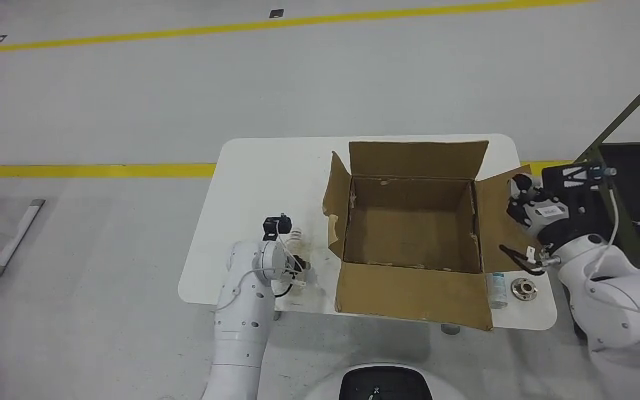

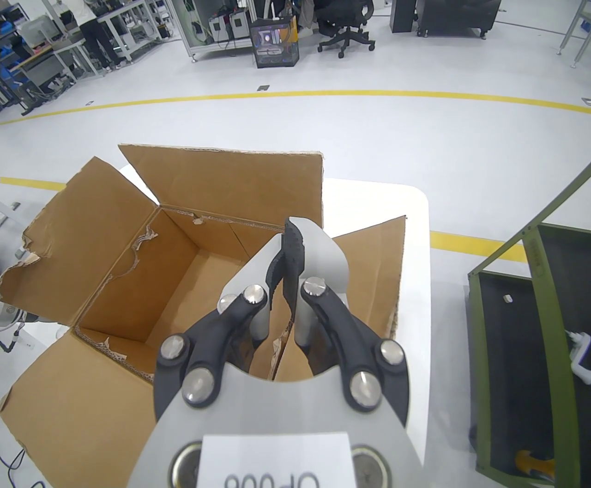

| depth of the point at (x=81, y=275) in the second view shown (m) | 0.31 |
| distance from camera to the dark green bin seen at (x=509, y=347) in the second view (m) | 0.69 |
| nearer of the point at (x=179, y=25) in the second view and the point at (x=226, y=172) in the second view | point at (x=226, y=172) in the second view |
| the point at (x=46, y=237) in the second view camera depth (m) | 0.27 |
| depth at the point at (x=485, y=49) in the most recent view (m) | 2.25 |
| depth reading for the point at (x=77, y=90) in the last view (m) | 3.45 |
